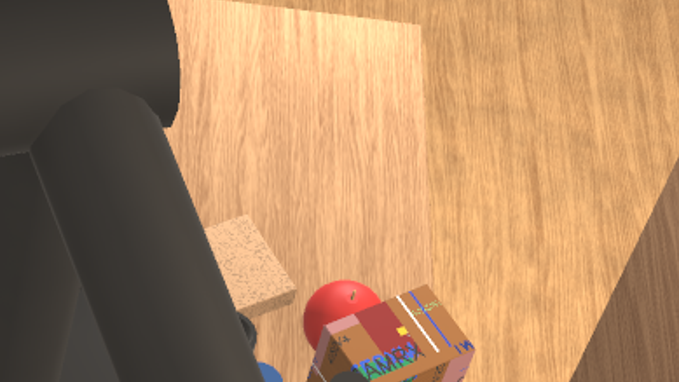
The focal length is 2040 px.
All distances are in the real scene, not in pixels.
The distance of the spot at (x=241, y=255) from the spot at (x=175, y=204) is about 0.68 meters.
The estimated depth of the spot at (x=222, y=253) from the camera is 1.68 meters.
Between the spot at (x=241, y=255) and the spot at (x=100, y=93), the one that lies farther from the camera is the spot at (x=241, y=255).
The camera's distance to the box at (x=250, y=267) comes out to 1.68 meters.
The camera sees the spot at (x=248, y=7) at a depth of 1.90 meters.
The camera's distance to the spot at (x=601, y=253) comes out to 2.88 meters.
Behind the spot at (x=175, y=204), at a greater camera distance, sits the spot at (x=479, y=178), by 1.93 meters.
